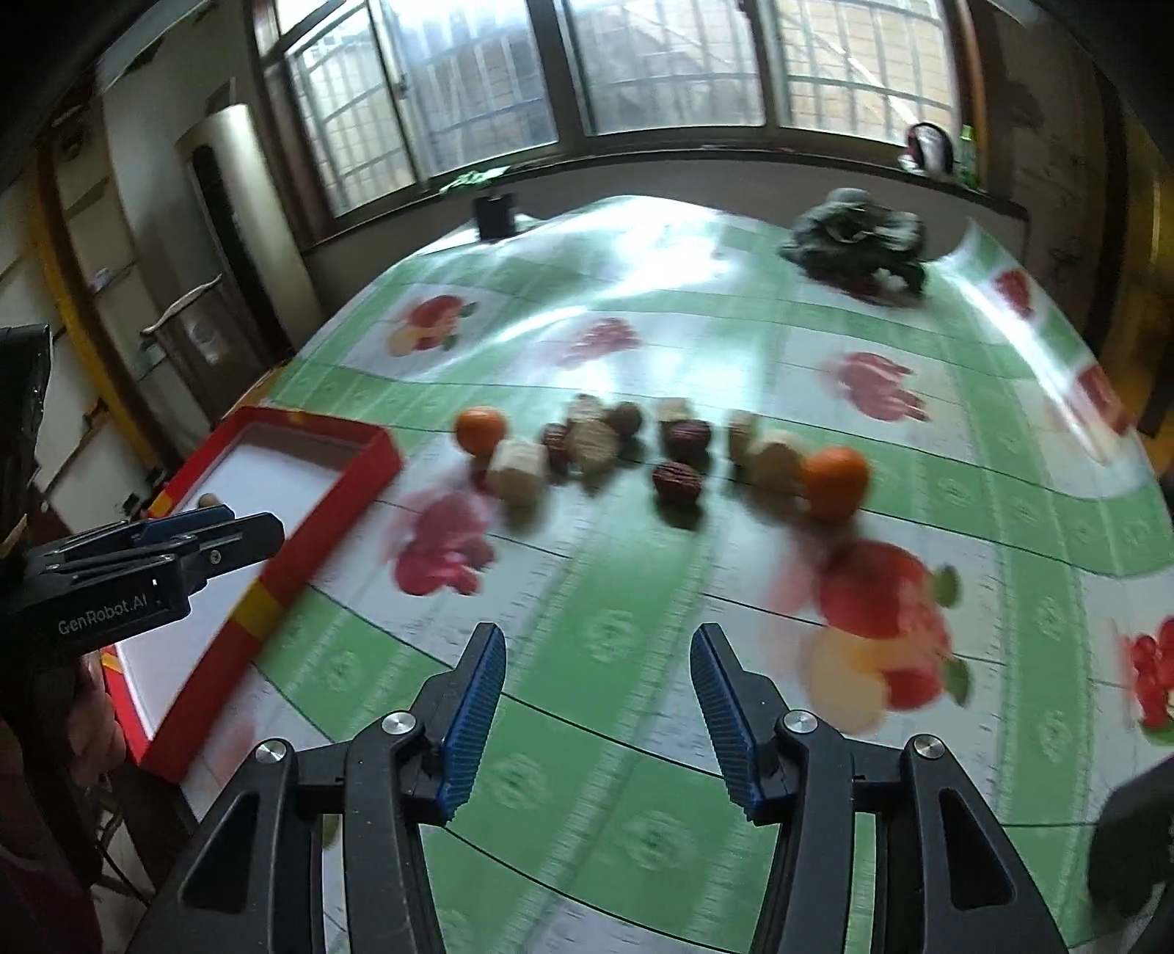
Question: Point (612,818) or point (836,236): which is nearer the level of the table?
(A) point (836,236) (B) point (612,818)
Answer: (B)

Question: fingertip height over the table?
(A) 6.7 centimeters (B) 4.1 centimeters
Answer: (B)

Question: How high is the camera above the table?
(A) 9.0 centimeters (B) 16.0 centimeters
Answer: (B)

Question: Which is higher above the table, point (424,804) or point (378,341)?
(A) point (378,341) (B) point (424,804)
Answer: (B)

